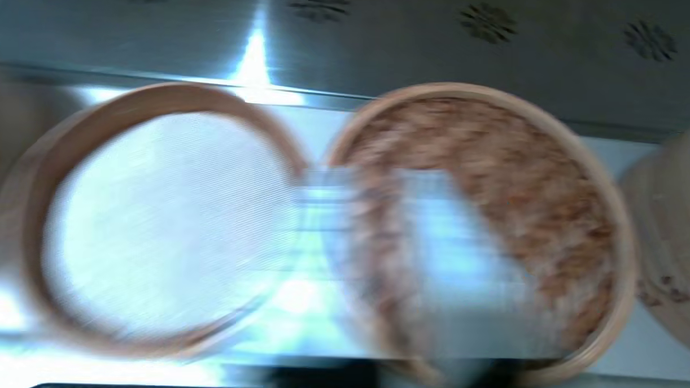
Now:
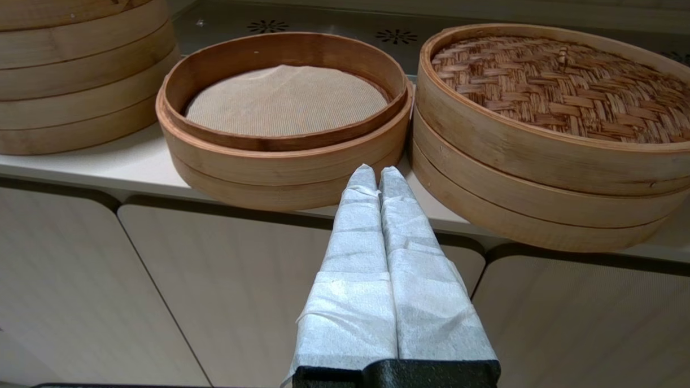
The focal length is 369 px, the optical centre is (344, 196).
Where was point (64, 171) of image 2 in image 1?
out of view
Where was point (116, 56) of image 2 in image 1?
out of view
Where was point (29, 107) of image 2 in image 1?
out of view
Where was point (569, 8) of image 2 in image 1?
out of view
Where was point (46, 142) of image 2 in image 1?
out of view
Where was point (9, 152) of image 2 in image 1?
out of view
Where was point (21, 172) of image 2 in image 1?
out of view
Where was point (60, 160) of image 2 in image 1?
out of view
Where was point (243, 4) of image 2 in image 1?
out of view
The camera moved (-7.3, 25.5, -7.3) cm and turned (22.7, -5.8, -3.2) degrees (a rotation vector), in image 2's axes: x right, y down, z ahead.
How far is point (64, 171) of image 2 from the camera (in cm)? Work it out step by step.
In image 1: out of view, so can't triangulate
Estimated depth ≈ 40.0 cm
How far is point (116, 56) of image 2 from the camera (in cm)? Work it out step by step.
In image 1: out of view, so can't triangulate
Estimated depth ≈ 39.2 cm
